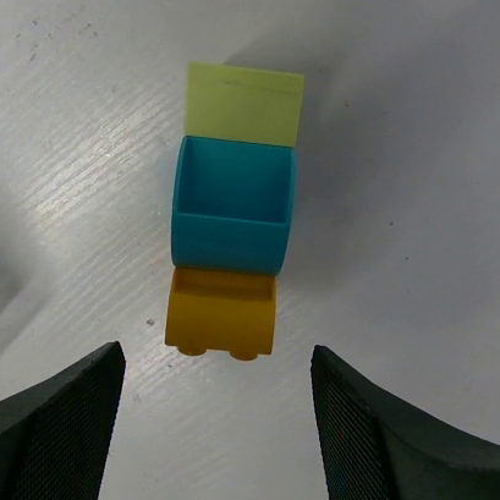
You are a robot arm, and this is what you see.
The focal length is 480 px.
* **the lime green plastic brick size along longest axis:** 0.031 m
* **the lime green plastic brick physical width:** 0.018 m
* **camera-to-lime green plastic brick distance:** 0.129 m
